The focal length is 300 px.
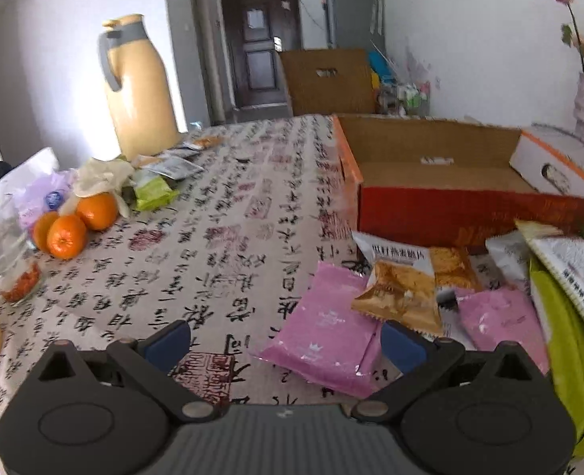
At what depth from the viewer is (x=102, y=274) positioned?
25.8 centimetres

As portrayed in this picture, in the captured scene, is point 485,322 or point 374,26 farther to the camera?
point 374,26

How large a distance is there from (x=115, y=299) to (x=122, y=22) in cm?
52.8

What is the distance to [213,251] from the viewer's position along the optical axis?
0.899ft

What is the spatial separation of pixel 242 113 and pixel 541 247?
4.34 m

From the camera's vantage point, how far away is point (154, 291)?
0.770ft

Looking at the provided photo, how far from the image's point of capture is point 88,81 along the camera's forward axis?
2123 mm

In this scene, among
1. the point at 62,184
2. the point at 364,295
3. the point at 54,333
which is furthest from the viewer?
the point at 62,184

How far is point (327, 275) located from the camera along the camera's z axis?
0.697 ft

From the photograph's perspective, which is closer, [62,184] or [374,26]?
[62,184]

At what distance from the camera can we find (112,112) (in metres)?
0.48

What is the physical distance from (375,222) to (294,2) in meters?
4.82

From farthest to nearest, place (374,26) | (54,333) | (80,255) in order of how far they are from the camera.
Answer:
(374,26) → (80,255) → (54,333)

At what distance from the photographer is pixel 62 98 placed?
216.4cm

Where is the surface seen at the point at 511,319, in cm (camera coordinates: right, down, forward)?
(14.0, 5.0, 14.7)

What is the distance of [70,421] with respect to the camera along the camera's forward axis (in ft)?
0.13

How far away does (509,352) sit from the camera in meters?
0.07

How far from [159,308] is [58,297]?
5.24 inches

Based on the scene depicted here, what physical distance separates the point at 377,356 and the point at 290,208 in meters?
0.20

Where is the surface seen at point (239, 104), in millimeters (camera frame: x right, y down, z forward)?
(-795, -2060, 4236)

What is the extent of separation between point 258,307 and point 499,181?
0.39 metres

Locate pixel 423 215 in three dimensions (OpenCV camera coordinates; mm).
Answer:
(102, -17, 215)

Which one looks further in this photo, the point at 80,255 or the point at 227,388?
the point at 80,255
